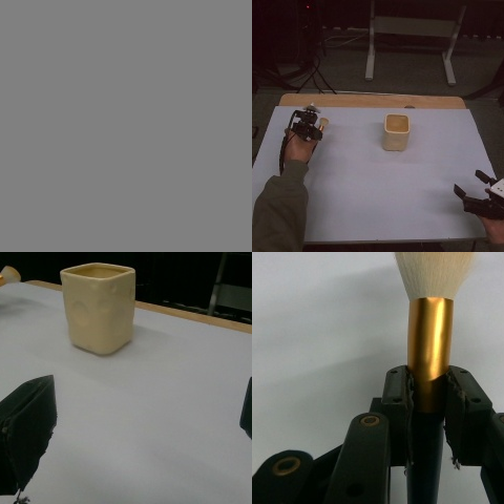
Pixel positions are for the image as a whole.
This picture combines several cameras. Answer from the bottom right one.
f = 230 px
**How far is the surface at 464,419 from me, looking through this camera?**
70 mm.

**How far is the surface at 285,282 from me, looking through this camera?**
173 mm.

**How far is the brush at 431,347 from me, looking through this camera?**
79 mm.

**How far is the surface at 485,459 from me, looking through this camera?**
72 mm.

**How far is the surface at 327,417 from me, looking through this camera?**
156 mm.

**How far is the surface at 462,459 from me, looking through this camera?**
75 mm.

